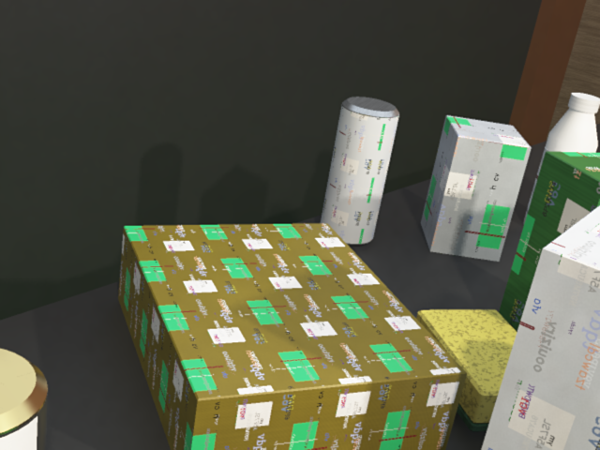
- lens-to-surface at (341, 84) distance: 1227 millimeters
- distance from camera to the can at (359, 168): 729 millimeters
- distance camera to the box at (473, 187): 755 millimeters
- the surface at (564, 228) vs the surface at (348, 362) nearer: The surface at (348, 362)
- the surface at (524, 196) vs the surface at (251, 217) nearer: The surface at (524, 196)
